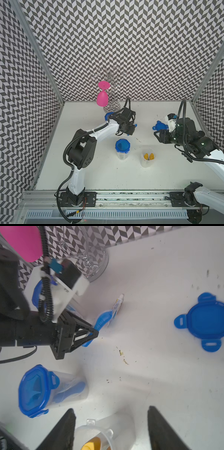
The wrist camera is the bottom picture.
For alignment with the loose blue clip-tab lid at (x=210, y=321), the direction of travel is right.
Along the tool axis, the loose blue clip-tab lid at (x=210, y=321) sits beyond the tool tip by 0.195 m.
